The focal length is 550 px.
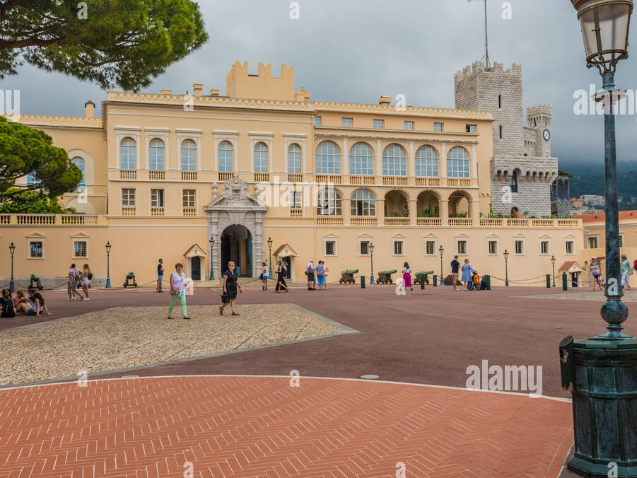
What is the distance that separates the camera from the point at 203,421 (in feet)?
18.9

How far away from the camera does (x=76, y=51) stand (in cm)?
1644

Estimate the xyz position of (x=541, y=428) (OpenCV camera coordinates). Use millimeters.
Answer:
(2164, 1835, 5523)

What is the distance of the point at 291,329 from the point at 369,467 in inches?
364

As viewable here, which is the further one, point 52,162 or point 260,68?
point 260,68

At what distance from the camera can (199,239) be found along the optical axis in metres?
40.4

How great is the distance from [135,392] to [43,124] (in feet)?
142

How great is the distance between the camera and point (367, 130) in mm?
46828

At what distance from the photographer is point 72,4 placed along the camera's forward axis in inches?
566

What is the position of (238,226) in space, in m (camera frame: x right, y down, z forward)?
(-6.10, -0.95, 41.99)

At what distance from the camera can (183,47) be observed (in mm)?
16883

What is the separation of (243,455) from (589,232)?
6218 cm

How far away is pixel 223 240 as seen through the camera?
45.4m

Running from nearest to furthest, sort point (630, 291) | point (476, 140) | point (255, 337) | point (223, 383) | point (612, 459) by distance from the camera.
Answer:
point (612, 459), point (223, 383), point (255, 337), point (630, 291), point (476, 140)

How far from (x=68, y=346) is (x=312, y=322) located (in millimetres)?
6241

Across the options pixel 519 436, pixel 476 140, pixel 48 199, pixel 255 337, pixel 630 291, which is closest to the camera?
pixel 519 436

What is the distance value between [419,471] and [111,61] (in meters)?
15.9

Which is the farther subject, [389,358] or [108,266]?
[108,266]

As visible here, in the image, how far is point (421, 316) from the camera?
16264mm

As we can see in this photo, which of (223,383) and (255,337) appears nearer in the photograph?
(223,383)

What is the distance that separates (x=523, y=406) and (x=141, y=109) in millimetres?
38733

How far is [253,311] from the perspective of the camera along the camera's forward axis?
737 inches

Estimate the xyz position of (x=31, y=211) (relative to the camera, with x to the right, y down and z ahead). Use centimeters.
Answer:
(-2027, -192, 3831)
